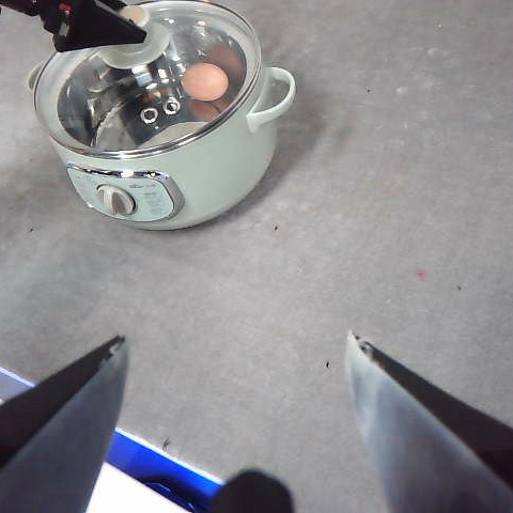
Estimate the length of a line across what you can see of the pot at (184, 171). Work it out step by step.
Real span ≈ 22.6 cm
Edge pixels: (69, 176), (261, 57)
Span in the image = sqrt((261 - 69)^2 + (176 - 57)^2) = 226 px
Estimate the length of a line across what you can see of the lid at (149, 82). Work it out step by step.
Real span ≈ 22.8 cm
Edge pixels: (53, 137), (248, 26)
Span in the image = sqrt((248 - 53)^2 + (137 - 26)^2) = 224 px
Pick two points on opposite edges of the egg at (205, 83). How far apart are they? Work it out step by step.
Real span ≈ 4.1 cm
Edge pixels: (205, 63), (205, 100)
Span in the image = 100 - 63 = 37 px
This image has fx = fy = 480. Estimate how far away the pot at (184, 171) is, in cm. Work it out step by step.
Distance from the camera = focal length * real span / span in the image = 480 * 22.6 / 226 = 48.0 cm
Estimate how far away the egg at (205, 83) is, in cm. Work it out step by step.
Distance from the camera = focal length * real span / span in the image = 480 * 4.1 / 37 = 53.2 cm
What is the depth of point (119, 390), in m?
0.118
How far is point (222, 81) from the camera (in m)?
0.546
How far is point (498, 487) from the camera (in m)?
0.072
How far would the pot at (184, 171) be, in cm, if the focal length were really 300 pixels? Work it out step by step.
Distance from the camera = focal length * real span / span in the image = 300 * 22.6 / 226 = 30.0 cm
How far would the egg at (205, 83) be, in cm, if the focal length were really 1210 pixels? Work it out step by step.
Distance from the camera = focal length * real span / span in the image = 1210 * 4.1 / 37 = 134.1 cm
